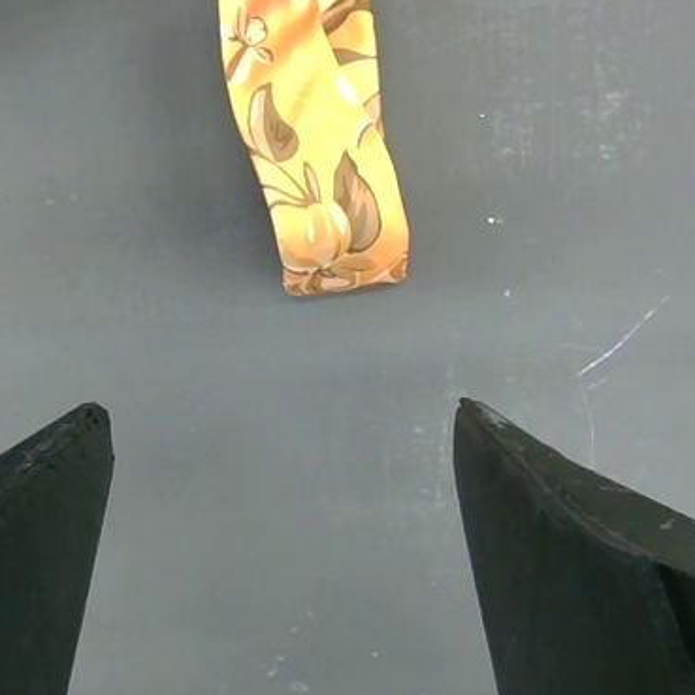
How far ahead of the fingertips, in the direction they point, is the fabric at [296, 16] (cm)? The fabric at [296, 16] is 9.7 cm ahead.
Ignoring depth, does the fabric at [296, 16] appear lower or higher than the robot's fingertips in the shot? In the shot, the fabric at [296, 16] appears higher than the robot's fingertips.
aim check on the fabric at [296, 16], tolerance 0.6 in no
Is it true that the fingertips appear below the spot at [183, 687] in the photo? No.
